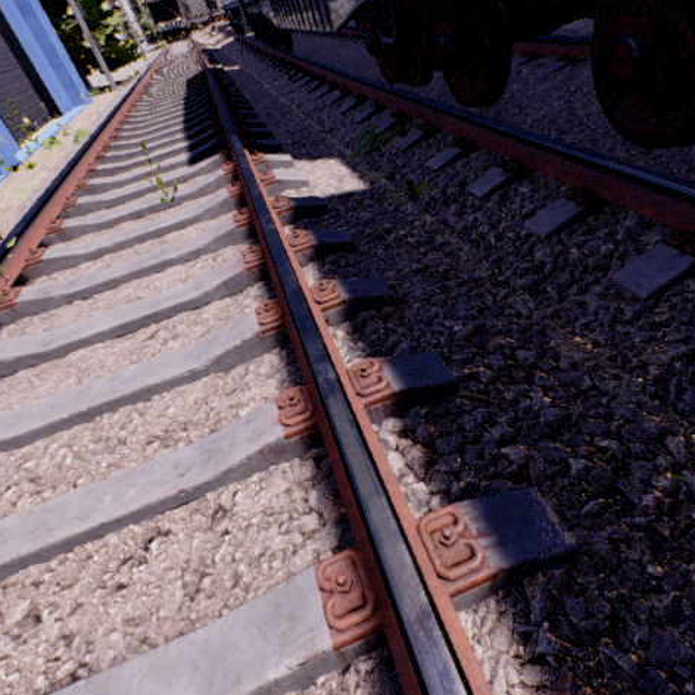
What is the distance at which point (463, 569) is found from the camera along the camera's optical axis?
3.90 ft

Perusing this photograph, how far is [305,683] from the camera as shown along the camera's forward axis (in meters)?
1.23

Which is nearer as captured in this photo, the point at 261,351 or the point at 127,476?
the point at 127,476

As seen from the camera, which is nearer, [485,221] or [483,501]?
[483,501]

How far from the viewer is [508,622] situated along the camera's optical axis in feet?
3.92

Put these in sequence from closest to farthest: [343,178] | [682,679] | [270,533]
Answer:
[682,679] → [270,533] → [343,178]

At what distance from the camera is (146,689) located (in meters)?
1.27

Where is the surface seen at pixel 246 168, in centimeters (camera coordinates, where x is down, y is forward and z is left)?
(-151, 406, 84)

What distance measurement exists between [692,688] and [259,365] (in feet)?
6.38

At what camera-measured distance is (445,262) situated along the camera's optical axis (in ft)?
9.29

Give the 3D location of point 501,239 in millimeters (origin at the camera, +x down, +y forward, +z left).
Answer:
(-666, 2862, -955)

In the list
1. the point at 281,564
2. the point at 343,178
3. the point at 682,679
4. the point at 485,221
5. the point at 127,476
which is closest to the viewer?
the point at 682,679

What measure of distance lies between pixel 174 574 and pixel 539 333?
70.4 inches

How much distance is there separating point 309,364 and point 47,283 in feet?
9.55

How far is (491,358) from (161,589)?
5.02ft

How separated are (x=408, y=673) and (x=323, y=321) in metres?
1.51

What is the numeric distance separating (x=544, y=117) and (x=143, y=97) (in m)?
12.0

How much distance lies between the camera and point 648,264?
84.4 inches

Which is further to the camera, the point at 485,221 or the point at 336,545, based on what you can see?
the point at 485,221

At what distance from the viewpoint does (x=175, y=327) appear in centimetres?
294

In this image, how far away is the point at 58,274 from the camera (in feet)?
13.6

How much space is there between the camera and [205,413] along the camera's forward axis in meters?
2.22

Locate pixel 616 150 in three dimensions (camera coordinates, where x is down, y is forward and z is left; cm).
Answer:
(-137, 319, -187)
